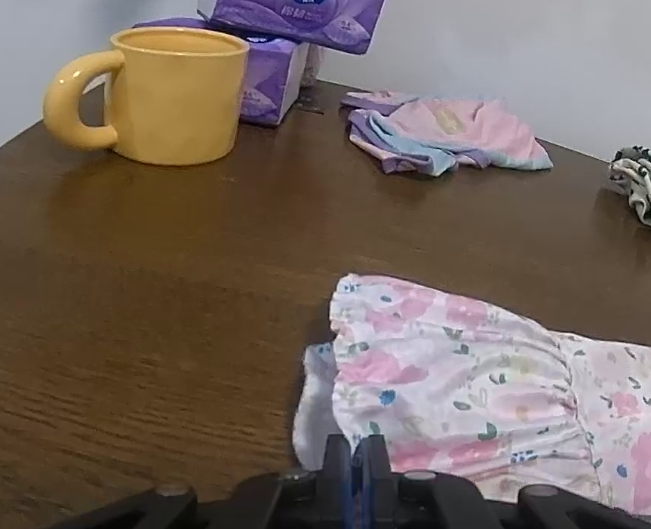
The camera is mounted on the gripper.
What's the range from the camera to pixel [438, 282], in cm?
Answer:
Looks like 30.3 centimetres.
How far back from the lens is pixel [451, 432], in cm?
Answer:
Around 16.8 centimetres.
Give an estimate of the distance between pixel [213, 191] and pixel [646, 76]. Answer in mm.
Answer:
Estimated: 592 millimetres.
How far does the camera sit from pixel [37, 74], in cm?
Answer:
Approximately 68.1 centimetres.
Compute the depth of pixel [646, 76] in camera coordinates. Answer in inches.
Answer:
Approximately 24.2 inches.
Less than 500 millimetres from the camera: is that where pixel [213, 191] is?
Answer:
Yes
